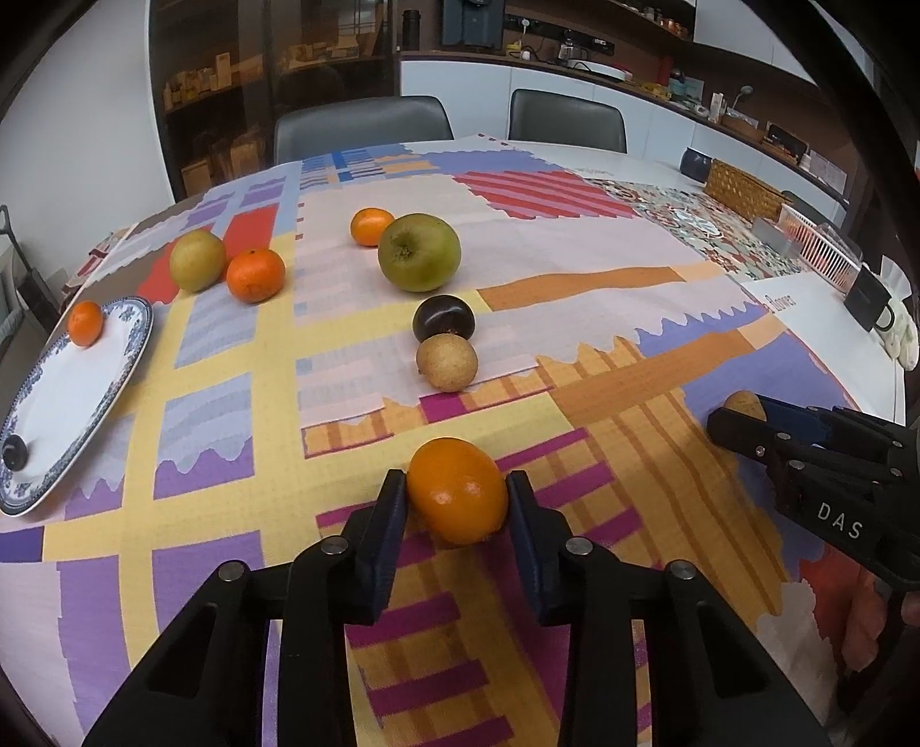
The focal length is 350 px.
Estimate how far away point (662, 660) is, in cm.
4.7
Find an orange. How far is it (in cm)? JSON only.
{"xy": [459, 490], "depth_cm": 10.3}
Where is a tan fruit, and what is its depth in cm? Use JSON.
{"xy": [447, 364], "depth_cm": 14.8}
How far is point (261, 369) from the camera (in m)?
0.17
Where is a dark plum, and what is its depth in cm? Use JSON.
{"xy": [444, 319], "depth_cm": 16.3}
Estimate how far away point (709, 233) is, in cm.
36.1
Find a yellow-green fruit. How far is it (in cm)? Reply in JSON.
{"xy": [197, 260], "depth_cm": 19.7}
